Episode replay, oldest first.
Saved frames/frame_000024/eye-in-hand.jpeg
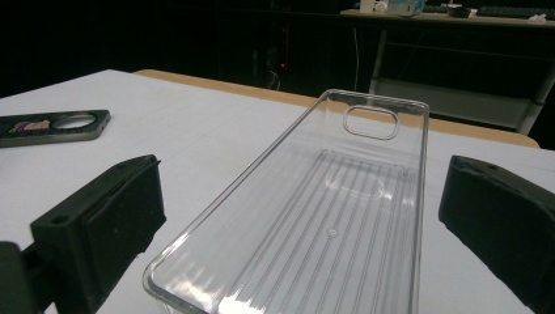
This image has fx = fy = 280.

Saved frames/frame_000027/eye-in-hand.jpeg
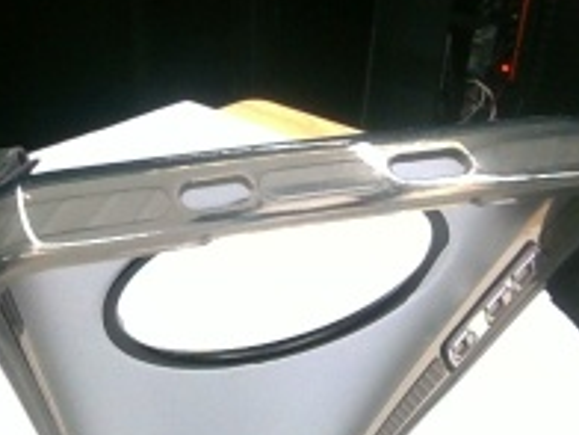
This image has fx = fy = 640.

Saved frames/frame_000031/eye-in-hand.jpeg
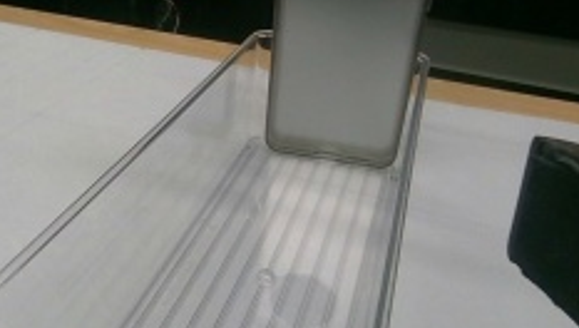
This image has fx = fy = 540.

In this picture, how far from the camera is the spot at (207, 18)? 2.050m
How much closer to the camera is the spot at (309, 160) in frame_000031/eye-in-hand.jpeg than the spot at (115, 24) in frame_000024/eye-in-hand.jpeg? 0.940m
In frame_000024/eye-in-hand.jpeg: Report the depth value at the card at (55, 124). 0.372m
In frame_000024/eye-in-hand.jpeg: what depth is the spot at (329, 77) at 1.713m
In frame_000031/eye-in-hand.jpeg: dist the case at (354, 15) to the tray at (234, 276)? 0.152m
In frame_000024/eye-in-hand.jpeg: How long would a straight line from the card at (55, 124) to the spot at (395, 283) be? 0.433m
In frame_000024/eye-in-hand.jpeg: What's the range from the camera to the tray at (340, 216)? 0.245m
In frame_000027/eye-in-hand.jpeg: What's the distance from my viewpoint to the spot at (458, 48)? 1.927m
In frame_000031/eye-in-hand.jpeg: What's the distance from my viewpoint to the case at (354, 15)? 0.298m
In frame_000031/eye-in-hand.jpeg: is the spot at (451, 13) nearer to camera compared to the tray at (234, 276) Nope
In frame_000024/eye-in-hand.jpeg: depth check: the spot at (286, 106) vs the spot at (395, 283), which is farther The spot at (286, 106)
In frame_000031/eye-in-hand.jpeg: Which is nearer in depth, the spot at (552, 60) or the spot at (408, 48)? The spot at (408, 48)
